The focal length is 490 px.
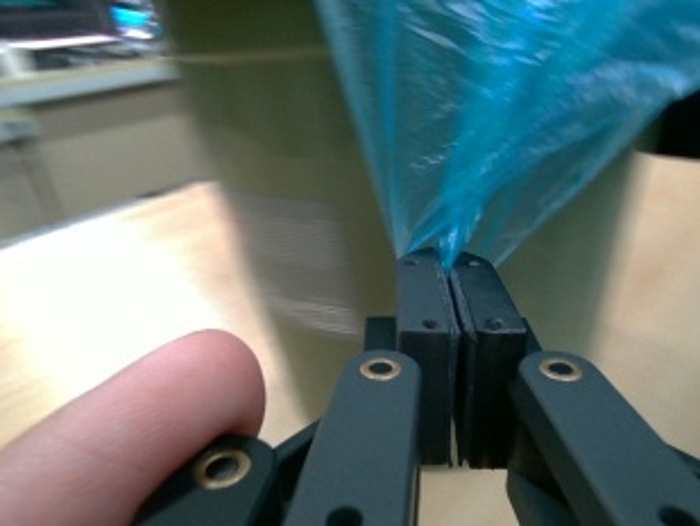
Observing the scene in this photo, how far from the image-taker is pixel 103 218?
1.828 ft

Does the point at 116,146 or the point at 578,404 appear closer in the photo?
the point at 578,404

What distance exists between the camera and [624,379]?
238mm

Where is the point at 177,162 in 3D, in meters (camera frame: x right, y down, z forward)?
(-0.603, -0.357, 1.799)

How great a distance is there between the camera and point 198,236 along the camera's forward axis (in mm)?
477

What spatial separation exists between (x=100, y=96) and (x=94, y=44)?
1.808ft

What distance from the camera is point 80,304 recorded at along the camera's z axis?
389 mm

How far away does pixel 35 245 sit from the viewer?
515 millimetres

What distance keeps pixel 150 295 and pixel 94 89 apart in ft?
4.674

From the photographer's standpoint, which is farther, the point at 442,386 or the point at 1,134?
the point at 1,134

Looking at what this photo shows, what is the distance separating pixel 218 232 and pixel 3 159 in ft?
4.333

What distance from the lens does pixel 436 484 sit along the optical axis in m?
0.203

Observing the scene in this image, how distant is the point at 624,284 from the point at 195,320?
28.8 centimetres

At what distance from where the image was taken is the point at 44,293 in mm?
416

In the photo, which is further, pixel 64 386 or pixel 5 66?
pixel 5 66

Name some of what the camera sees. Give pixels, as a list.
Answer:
- bin (259, 162)
- bag (551, 94)

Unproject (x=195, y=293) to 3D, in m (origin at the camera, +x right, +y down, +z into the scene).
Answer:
(-0.114, 0.023, 0.379)

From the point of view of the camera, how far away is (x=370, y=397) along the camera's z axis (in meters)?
0.064
